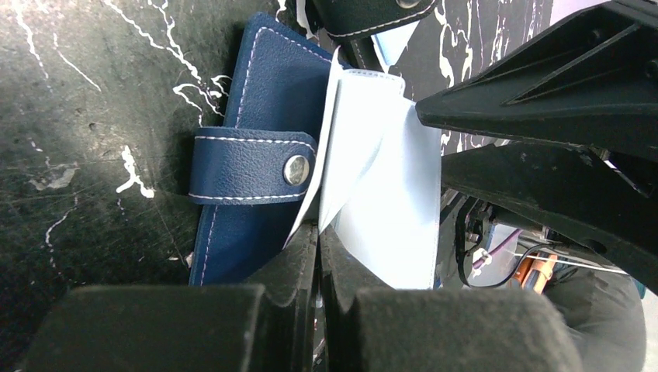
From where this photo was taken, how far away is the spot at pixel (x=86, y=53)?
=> Depth: 7.8 cm.
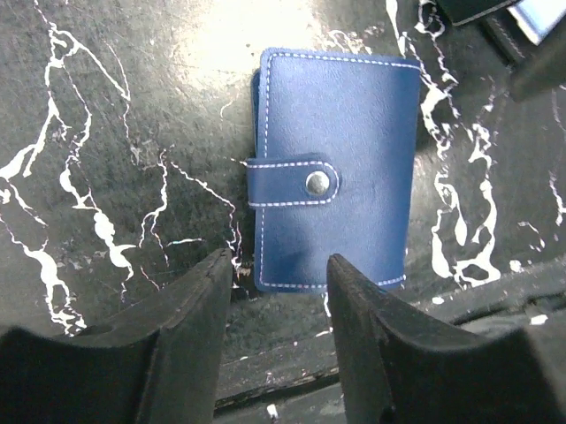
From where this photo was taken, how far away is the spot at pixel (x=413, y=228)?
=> Depth: 20.3 cm.
